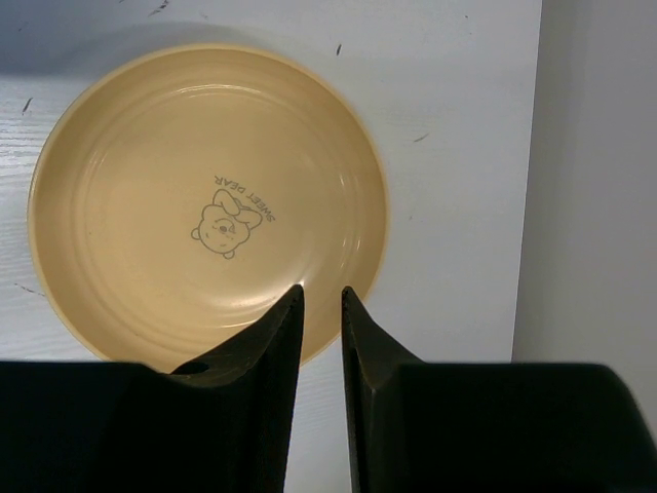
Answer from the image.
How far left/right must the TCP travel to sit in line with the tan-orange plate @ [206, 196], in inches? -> Left: 2.9in
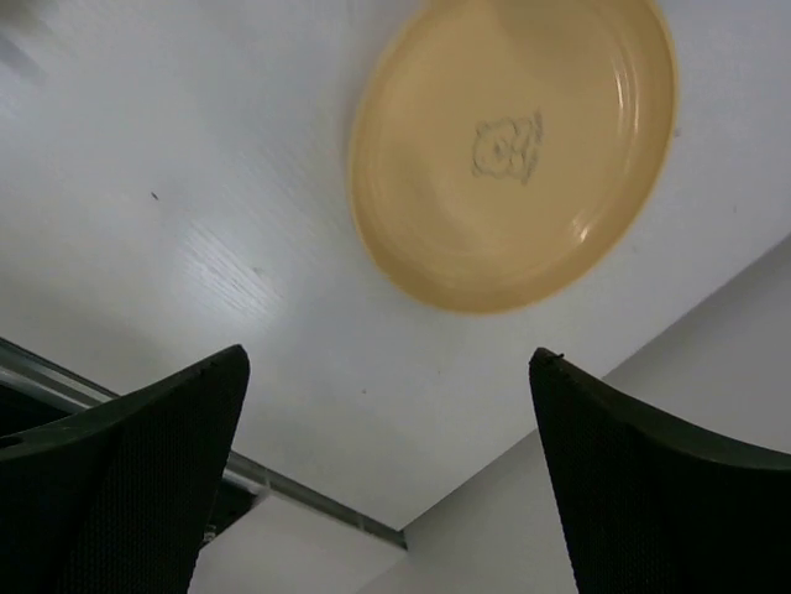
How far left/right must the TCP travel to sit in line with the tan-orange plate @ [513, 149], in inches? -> Right: 2.6in
